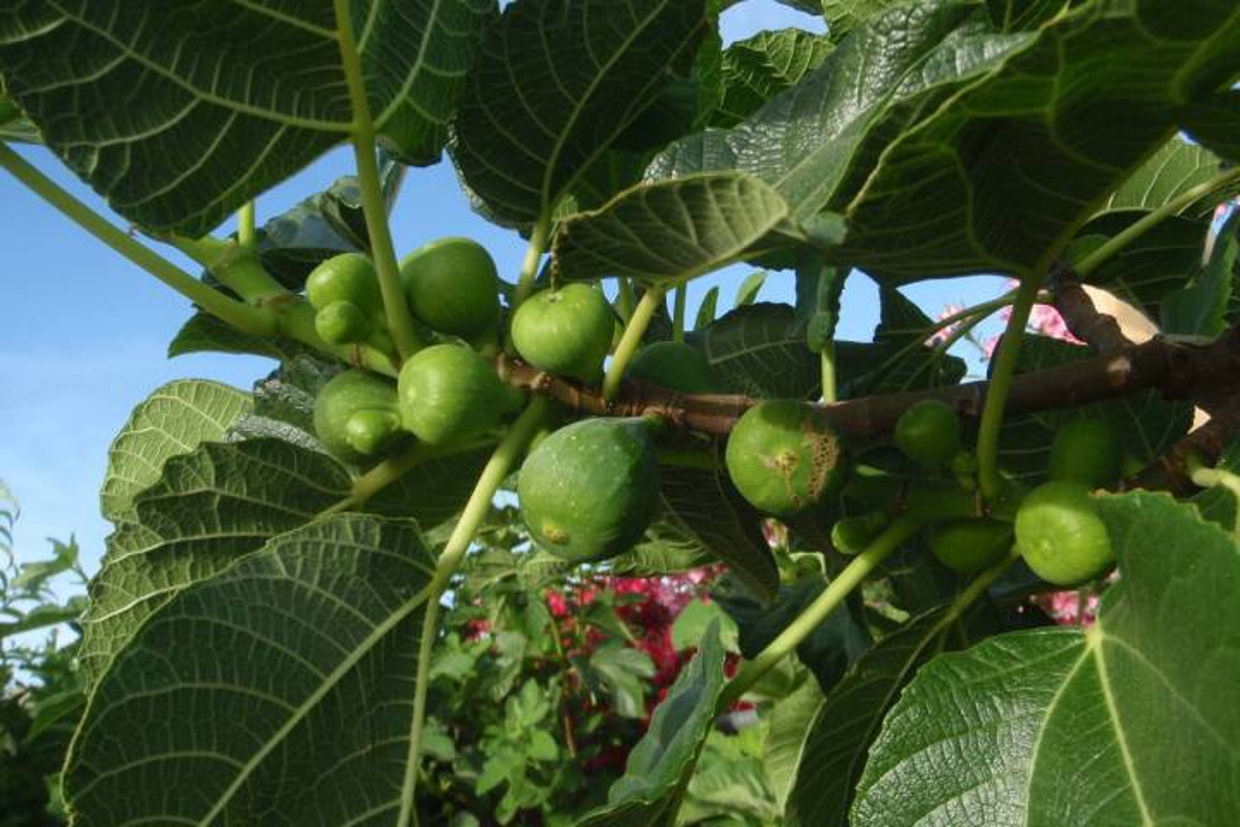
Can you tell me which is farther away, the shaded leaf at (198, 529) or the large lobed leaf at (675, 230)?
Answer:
The shaded leaf
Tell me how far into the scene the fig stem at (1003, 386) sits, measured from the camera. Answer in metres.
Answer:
About 0.518 m
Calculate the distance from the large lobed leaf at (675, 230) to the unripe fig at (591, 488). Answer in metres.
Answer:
About 0.079 m
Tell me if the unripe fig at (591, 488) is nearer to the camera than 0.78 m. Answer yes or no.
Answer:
Yes
